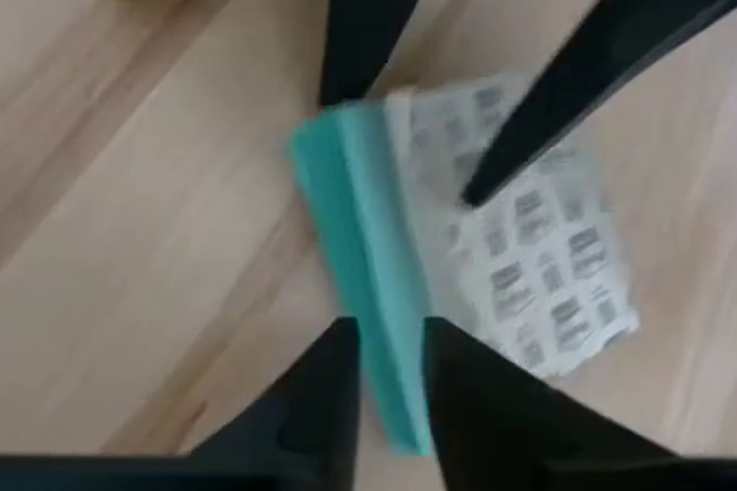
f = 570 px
What is the true length of the teal-edged packet at (341, 151), not its size in pixels? (in mm) Roughly is fine.
79 mm or so.
Give me the depth of the teal-edged packet at (341, 151). (in mm) Roughly is fine.
About 123 mm.
Before I do anything, I need to know how wide the teal-edged packet at (341, 151) is. (in mm) Roughly is fine.
About 20 mm.
